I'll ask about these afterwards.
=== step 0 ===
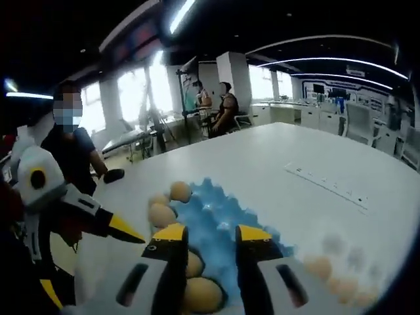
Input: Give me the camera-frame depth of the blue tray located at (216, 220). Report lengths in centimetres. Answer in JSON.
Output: {"estimate_cm": 20}
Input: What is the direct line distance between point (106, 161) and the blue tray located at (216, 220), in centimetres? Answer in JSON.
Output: {"estimate_cm": 428}
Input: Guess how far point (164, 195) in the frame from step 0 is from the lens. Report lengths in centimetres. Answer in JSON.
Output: {"estimate_cm": 24}
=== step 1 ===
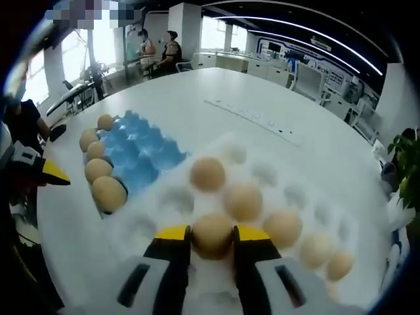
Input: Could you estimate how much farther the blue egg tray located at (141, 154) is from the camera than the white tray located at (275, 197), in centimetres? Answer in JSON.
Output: {"estimate_cm": 3}
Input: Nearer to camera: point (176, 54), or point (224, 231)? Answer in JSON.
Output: {"estimate": "point (224, 231)"}
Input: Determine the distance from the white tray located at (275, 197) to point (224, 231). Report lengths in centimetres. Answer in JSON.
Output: {"estimate_cm": 8}
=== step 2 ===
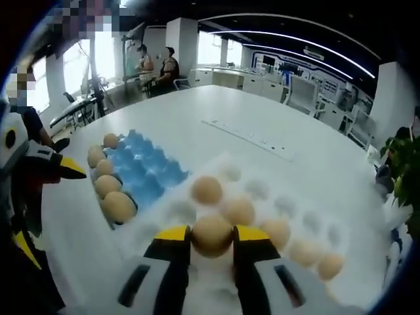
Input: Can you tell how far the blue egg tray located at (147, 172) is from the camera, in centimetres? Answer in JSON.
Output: {"estimate_cm": 20}
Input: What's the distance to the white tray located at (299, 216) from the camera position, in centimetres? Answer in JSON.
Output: {"estimate_cm": 16}
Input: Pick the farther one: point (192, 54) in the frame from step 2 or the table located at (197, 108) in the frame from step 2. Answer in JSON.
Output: {"estimate": "point (192, 54) in the frame from step 2"}
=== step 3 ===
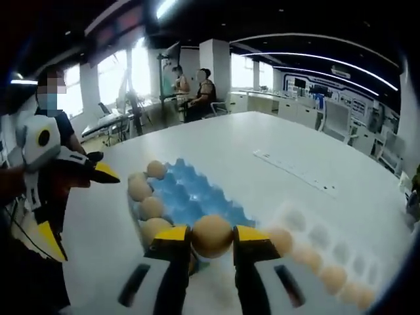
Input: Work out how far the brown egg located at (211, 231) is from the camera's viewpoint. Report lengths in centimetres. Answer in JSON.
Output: {"estimate_cm": 10}
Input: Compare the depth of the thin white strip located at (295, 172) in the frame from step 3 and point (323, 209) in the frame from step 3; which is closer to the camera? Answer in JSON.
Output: {"estimate": "point (323, 209) in the frame from step 3"}
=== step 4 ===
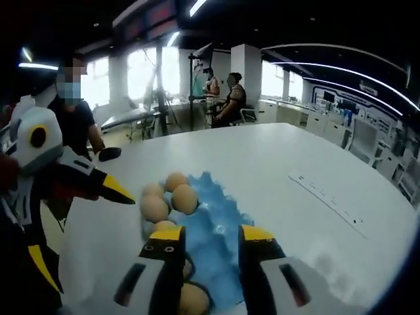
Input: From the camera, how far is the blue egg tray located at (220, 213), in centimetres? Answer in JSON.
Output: {"estimate_cm": 20}
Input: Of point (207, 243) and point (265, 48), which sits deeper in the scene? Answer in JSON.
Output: {"estimate": "point (265, 48)"}
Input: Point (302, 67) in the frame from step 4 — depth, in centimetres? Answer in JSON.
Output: {"estimate_cm": 403}
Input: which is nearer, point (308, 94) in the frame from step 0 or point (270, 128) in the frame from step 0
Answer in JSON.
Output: {"estimate": "point (270, 128) in the frame from step 0"}
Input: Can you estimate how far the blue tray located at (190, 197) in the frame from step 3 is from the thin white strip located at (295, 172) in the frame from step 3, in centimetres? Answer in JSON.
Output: {"estimate_cm": 29}
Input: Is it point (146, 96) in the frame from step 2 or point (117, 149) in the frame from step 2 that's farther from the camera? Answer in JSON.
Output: {"estimate": "point (146, 96) in the frame from step 2"}
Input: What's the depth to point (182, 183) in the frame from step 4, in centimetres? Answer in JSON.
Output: {"estimate_cm": 24}
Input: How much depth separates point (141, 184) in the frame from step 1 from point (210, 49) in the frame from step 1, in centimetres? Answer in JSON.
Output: {"estimate_cm": 388}
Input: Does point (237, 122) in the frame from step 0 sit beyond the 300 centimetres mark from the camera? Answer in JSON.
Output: {"estimate": false}
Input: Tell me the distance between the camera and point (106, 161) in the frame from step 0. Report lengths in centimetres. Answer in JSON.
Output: {"estimate_cm": 317}
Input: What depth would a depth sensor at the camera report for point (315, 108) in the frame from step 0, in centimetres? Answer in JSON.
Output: {"estimate_cm": 182}
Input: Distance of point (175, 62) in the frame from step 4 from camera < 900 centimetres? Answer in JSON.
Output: {"estimate": true}
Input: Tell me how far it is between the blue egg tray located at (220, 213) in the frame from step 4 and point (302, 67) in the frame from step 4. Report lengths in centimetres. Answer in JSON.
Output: {"estimate_cm": 699}
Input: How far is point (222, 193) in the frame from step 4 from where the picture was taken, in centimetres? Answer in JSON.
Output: {"estimate_cm": 24}
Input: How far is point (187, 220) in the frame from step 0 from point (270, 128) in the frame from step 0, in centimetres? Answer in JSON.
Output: {"estimate_cm": 77}
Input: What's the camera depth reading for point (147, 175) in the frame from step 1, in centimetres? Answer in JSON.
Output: {"estimate_cm": 17}
